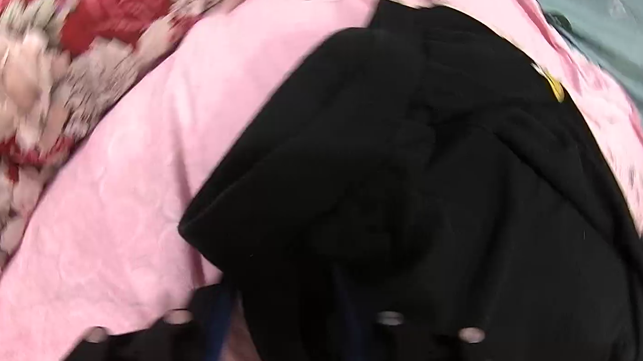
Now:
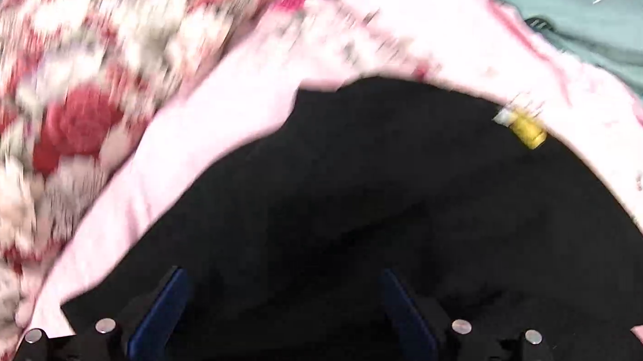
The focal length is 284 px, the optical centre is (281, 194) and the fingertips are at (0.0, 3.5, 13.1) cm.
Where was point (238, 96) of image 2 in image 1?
[293, 10]
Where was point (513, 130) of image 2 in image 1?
[547, 79]
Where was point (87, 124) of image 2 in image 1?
[134, 5]
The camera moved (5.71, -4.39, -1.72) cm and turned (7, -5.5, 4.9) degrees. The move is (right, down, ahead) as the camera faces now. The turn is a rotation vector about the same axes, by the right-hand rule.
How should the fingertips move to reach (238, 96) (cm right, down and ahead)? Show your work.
Same point in image 1: (293, 10)
Lens distortion: significant, but it mostly cancels in the depth
Without the rotation = (293, 10) rotated by (-7, 5.5, -4.9) degrees = (305, 54)
Disparity in x = 305 - 238 = 67 px
Pixels from centre = 305 - 281 = 24 px
Depth = (focal length · move right - pixels from centre · move ahead) / disparity = (284 · 5.71 - 24 · (-1.72)) / 67 = (1621.64 - (-41.28)) / 67 = 1662.92 / 67 = 24.8 cm
Right of the camera ≈ -4.0 cm
Down from the camera ≈ -9.0 cm
From the fingertips = (right, down, depth) - fingertips = (-4.0, -9.0, 24.8) - (0.0, 3.5, 13.1) = (-4.0, -12.5, 11.7) cm
Between the fingers? no
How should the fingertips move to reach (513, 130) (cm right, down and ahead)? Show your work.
Same point in image 1: (547, 79)
Lens distortion: too large to triangulate
Depth ≈ 16.7 cm
Right of the camera ≈ 18.7 cm
Down from the camera ≈ -5.2 cm
From the fingertips = (right, down, depth) - fingertips = (18.7, -5.2, 16.7) - (0.0, 3.5, 13.1) = (18.7, -8.7, 3.6) cm
Between the fingers? no
